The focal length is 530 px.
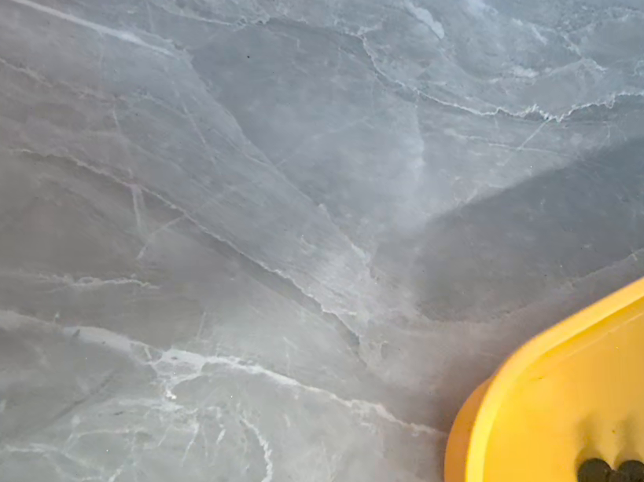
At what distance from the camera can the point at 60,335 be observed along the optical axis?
221 mm

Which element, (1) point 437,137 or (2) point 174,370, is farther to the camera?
(1) point 437,137

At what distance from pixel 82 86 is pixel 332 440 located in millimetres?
173

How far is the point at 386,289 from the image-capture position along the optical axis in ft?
0.76

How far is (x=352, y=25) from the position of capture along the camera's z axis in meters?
0.27

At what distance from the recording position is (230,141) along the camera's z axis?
248 mm

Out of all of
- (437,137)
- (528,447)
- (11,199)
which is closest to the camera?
(528,447)

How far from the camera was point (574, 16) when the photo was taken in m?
0.28

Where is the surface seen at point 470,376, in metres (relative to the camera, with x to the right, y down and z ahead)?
(0.066, 0.056, 0.223)

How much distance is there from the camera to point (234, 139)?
248mm

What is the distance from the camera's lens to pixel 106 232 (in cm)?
23.3

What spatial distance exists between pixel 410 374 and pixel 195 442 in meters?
0.09

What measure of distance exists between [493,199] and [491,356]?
0.236ft

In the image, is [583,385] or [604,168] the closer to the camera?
[583,385]

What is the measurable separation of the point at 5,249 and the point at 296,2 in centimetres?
16.0

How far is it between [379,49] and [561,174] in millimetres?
110

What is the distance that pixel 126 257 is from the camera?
0.756ft

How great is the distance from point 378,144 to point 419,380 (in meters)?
0.10

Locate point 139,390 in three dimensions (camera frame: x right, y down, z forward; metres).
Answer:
(-0.066, 0.053, 0.216)

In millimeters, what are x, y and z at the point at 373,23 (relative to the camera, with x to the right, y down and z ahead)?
(28, -102, 271)

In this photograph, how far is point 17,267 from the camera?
0.23 m

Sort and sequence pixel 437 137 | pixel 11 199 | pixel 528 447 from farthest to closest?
pixel 437 137
pixel 11 199
pixel 528 447

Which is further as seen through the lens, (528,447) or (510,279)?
(510,279)
